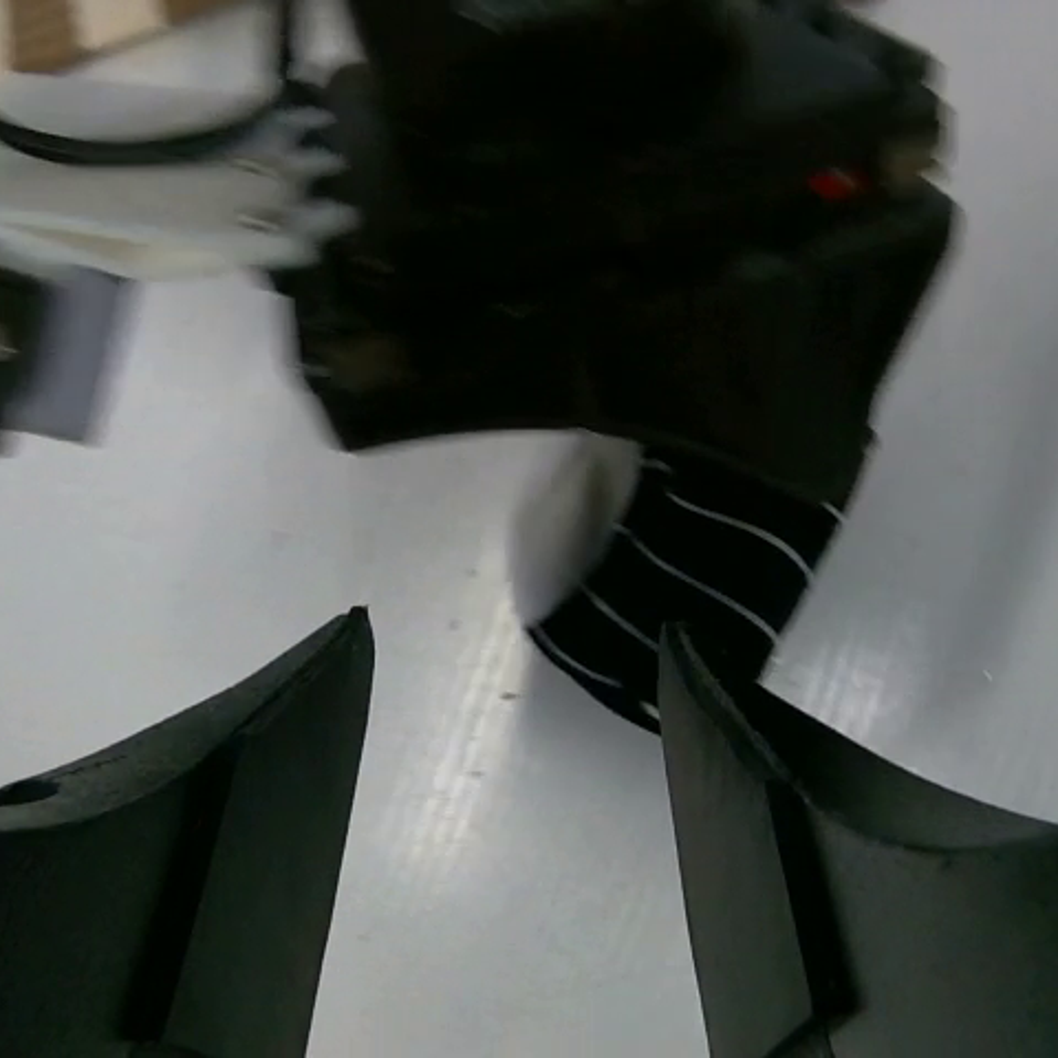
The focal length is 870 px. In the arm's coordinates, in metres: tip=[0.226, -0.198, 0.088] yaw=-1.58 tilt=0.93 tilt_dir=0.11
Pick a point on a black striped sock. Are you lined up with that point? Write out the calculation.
Black striped sock: at (715, 552)
Spot straight below the gripper: (569, 616)
Error right in the image: about 0.035 m
Error up in the image: about 0.016 m
Image right, in the arm's axes = (cos(yaw), sin(yaw)) = (cos(-1.58), sin(-1.58)) = (-0.009, -1.000)
Image up, in the arm's axes = (-sin(yaw), cos(yaw)) = (1.000, -0.009)
Move = error right * image right + error up * image up = 0.035 * (-0.009, -1.000) + 0.016 * (1.000, -0.009) = (0.016, -0.035) m
Target = tip + move = (0.226, -0.198) + (0.016, -0.035) = (0.242, -0.233) m
Length of the move = sqrt(0.016^2 + (-0.035)^2) = 0.038 m
Lined up (within 0.02 m)? 0.038 >= 0.02, so no
